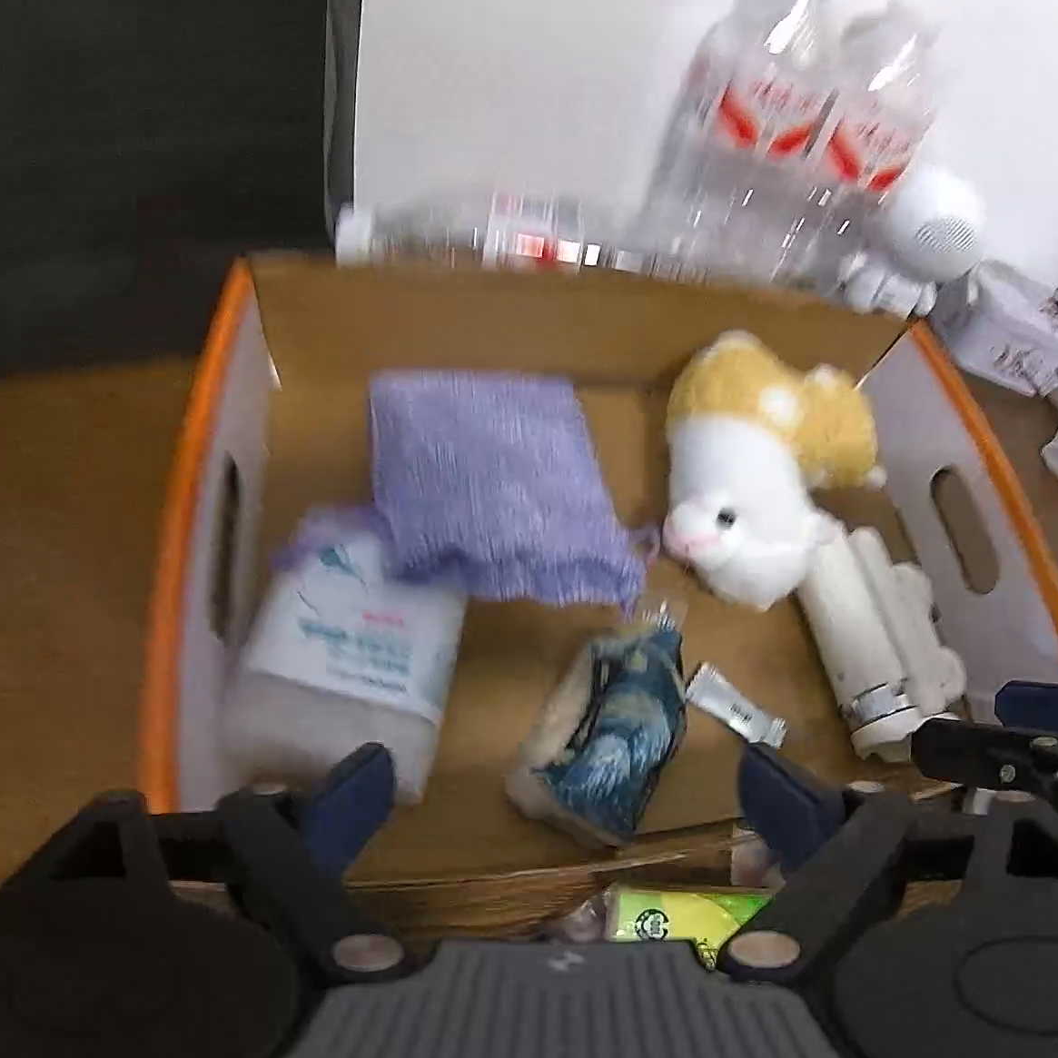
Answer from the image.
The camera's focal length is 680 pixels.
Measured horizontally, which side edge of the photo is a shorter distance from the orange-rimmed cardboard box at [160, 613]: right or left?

left

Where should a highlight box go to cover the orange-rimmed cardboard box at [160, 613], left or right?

left

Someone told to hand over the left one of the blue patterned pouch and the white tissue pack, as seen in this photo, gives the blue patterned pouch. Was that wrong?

yes

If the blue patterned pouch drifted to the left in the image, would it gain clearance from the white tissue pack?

no

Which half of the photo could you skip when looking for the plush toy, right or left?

left

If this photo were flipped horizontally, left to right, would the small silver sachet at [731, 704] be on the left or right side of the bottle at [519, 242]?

left

